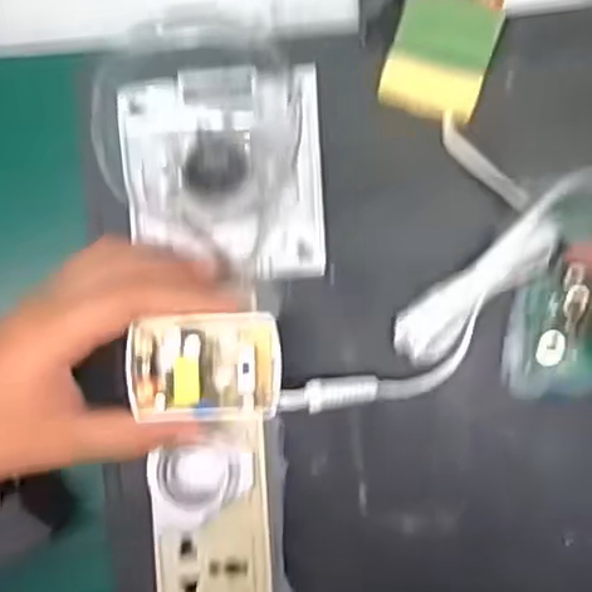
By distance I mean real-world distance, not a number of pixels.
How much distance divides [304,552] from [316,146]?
0.186 metres

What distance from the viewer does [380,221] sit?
0.372 m

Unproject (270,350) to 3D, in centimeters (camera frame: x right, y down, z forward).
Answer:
(-1.0, 2.2, 32.2)

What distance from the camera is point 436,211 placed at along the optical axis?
37.0 cm

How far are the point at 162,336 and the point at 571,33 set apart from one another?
216 millimetres

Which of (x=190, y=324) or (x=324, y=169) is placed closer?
(x=190, y=324)

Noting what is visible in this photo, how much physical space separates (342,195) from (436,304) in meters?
0.065

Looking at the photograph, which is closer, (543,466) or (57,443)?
(57,443)

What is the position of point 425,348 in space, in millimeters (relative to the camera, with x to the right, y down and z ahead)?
(55, 23, 354)

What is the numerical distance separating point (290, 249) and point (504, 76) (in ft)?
0.383

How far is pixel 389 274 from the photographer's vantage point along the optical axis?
0.370 m

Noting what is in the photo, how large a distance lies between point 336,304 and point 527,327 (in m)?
0.083

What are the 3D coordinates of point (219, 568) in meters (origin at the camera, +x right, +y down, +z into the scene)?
(-0.033, 0.120, 0.345)

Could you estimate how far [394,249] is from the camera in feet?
1.216

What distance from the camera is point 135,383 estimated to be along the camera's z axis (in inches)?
12.55

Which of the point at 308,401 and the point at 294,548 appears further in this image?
the point at 294,548

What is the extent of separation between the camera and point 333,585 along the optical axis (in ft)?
1.215

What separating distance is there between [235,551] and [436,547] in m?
0.095

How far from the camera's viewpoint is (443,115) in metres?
0.367

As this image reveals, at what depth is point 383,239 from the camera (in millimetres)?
371

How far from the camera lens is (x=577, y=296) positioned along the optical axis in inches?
13.74
